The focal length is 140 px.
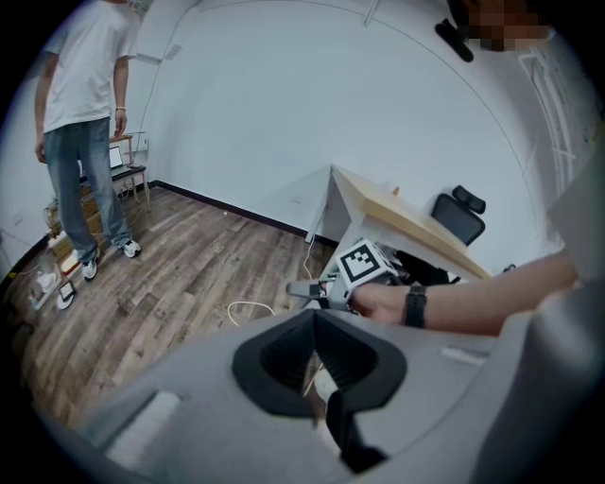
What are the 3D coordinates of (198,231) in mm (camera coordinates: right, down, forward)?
(-895, -62, 1015)

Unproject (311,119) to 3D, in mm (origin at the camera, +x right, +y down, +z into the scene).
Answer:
(32, -930, 924)

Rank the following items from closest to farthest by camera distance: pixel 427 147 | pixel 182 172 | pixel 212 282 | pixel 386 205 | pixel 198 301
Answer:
pixel 386 205 < pixel 198 301 < pixel 212 282 < pixel 427 147 < pixel 182 172

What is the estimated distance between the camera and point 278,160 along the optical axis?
43.95 inches

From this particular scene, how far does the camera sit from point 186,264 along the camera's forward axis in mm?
754

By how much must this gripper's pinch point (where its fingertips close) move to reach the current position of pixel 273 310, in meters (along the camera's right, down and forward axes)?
(-0.202, 0.363, 0.653)

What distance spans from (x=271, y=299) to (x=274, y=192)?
0.92m

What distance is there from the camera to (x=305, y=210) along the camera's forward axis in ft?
4.40

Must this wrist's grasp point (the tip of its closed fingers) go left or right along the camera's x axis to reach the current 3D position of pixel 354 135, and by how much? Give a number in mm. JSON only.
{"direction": "right", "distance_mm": 369}

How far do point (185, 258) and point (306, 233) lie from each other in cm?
106.9

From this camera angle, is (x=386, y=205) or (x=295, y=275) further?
(x=295, y=275)

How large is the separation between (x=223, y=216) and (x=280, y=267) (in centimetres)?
81.4

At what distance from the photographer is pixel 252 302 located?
0.76 meters

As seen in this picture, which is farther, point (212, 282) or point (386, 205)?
point (212, 282)

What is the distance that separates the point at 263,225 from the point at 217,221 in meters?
0.44

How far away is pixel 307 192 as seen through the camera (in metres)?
1.25

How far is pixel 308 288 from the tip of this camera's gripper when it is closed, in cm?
15.2

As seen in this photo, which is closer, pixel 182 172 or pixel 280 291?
pixel 280 291

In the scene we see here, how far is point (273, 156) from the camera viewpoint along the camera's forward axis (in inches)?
43.39

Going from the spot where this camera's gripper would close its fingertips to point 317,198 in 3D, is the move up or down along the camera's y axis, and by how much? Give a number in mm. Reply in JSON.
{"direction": "up", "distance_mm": 425}

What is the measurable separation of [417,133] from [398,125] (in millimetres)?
187

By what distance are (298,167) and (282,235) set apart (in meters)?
0.65

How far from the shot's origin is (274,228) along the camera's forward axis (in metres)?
1.44

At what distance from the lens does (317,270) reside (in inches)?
45.82

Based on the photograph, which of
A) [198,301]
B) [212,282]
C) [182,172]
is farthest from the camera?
[182,172]

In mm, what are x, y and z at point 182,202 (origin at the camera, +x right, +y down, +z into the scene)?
(-1323, -383, 1214)

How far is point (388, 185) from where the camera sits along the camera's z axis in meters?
1.14
